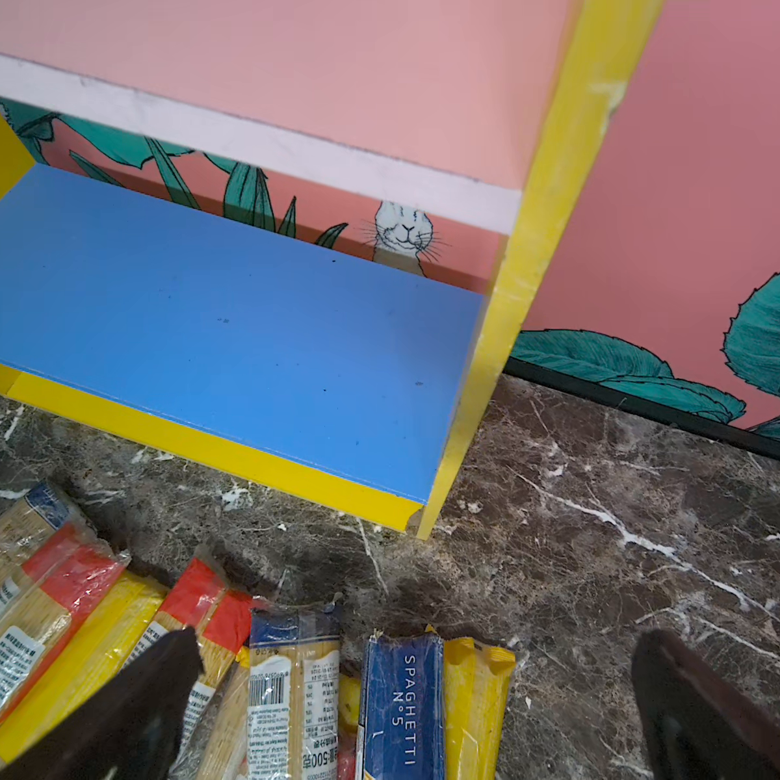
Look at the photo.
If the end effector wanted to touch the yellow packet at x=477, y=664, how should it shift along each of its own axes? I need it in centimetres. right: 5.8 cm; down: 29.7 cm; forward: 19.9 cm
